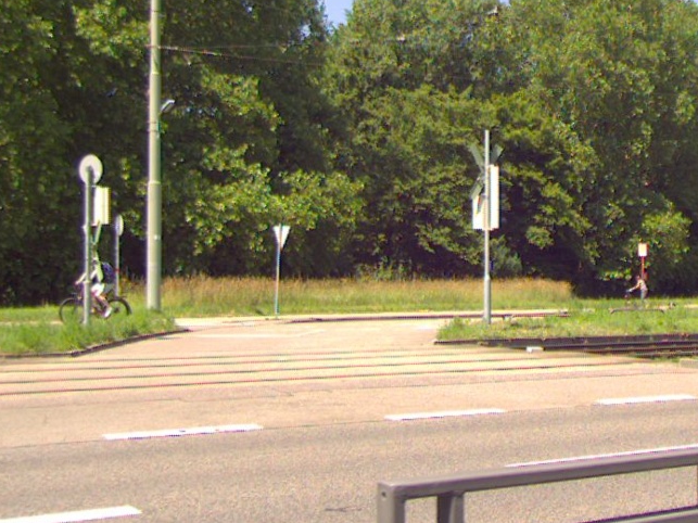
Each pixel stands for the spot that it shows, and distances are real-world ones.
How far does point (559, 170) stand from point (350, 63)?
15.9 metres

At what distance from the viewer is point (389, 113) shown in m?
63.4

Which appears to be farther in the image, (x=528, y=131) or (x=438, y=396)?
(x=528, y=131)

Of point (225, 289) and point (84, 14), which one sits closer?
point (225, 289)

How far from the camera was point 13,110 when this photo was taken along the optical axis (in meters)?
37.3

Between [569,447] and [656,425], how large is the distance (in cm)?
179

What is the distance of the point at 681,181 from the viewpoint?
70.2 meters

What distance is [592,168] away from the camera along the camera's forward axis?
2697 inches

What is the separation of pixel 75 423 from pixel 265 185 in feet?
123

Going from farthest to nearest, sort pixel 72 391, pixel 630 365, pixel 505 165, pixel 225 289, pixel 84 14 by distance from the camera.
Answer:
pixel 505 165 > pixel 84 14 > pixel 225 289 > pixel 630 365 > pixel 72 391

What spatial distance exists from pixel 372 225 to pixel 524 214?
30.2 feet

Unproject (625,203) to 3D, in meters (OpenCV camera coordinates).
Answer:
(17.50, -3.50, 65.99)

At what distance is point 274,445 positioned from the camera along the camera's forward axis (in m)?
9.26

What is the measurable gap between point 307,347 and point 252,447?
9.82 m

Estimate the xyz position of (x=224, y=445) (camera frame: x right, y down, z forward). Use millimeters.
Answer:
(-1039, 1505, 9268)

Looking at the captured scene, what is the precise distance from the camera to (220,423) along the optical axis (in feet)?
34.4

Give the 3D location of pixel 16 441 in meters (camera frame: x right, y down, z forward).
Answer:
(-2.81, 1.47, 9.44)

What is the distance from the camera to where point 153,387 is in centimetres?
1283

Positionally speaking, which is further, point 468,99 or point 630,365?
point 468,99

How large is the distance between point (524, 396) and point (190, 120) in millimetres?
36583

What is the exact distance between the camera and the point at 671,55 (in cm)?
6907

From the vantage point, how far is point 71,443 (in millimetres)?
9504

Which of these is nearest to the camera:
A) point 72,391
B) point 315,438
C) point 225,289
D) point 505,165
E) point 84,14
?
point 315,438
